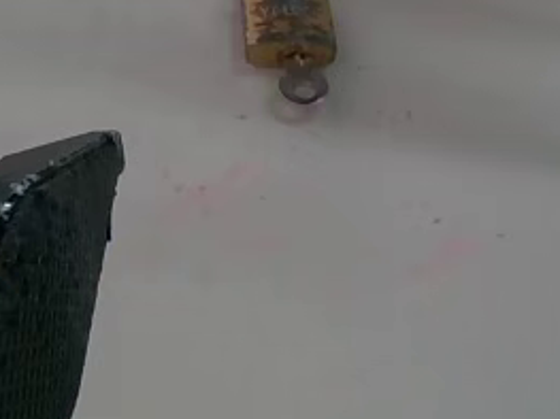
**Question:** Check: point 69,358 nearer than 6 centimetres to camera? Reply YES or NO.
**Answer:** NO

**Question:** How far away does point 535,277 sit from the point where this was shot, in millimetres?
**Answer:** 173 millimetres

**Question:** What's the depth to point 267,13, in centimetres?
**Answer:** 20.1 centimetres

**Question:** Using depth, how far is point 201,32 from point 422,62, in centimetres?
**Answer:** 5.4 centimetres

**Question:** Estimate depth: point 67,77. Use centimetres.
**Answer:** 18.7 centimetres

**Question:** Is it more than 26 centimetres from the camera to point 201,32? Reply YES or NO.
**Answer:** NO

